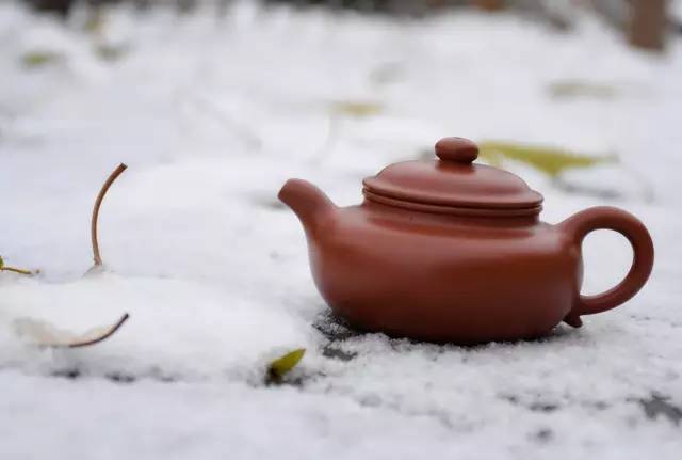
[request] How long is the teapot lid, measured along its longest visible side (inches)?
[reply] About 2.6 inches.
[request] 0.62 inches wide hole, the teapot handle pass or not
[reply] Nope.
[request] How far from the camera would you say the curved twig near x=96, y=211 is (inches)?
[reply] 17.9 inches.
